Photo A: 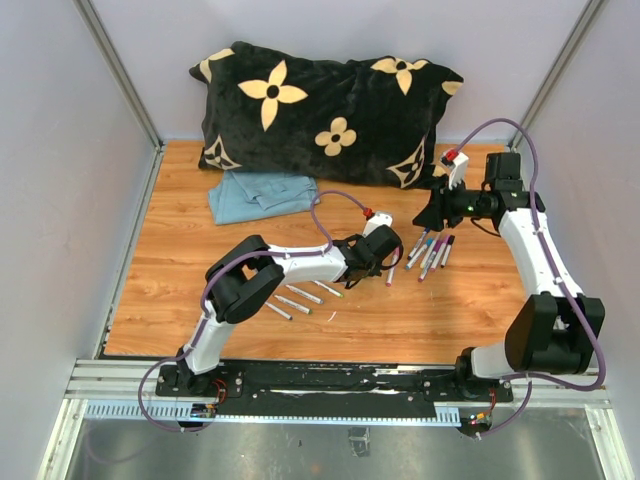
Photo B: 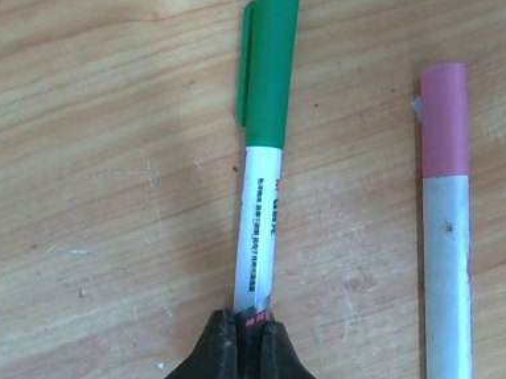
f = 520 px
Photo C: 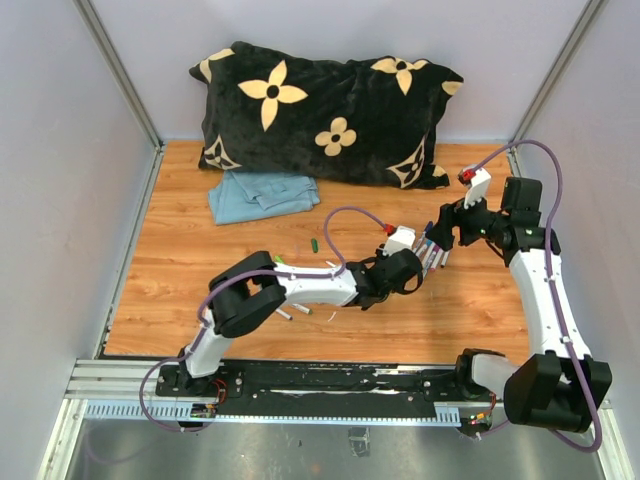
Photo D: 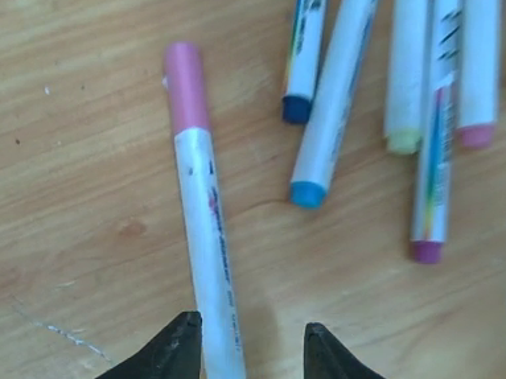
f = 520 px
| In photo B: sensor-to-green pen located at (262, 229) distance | 13.8 centimeters. |
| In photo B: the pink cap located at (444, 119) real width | 1.2 centimeters. |
